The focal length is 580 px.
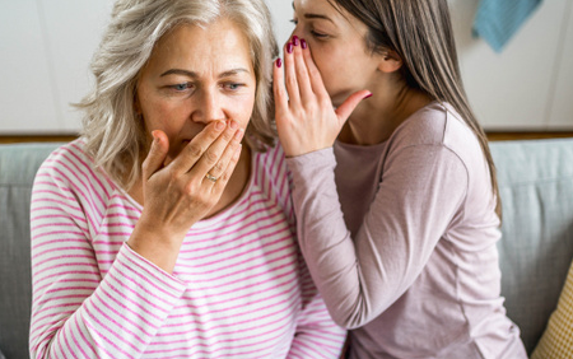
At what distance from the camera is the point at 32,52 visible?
3.20 meters

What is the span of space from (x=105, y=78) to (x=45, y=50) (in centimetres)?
249

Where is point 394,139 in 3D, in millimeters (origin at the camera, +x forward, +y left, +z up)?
(1099, -205, 76)

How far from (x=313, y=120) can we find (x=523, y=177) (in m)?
0.64

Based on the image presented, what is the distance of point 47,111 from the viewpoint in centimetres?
338

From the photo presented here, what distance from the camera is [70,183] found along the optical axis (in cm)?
102

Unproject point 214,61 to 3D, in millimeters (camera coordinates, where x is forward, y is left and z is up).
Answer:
(941, 116, 191)

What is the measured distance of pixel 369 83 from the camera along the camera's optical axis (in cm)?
115

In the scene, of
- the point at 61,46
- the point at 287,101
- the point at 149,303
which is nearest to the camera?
the point at 149,303

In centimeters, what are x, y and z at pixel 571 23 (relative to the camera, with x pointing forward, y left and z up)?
(314, -156, 86)

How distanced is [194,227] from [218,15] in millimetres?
372

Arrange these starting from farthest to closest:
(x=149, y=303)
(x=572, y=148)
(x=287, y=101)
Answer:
(x=572, y=148) > (x=287, y=101) > (x=149, y=303)

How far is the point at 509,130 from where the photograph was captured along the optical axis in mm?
3528

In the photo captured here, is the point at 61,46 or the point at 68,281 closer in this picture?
the point at 68,281

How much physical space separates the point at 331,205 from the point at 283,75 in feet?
0.89

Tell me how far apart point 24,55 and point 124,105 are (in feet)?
8.36

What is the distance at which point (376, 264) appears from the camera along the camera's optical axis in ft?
3.36

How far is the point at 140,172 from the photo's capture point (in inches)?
41.5

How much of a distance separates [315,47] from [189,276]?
1.58 feet

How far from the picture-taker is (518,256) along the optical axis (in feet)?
4.49

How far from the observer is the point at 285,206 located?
117cm

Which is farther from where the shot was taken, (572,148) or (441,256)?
(572,148)

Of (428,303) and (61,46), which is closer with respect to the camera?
(428,303)
